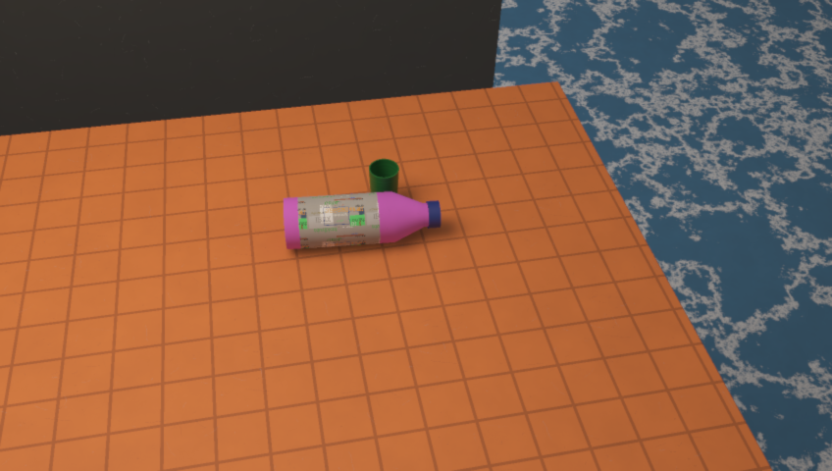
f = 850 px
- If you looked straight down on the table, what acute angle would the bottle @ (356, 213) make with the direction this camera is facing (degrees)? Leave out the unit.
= 82
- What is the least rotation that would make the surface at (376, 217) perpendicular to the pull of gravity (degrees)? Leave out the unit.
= 45
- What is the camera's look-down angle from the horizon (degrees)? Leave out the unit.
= 45
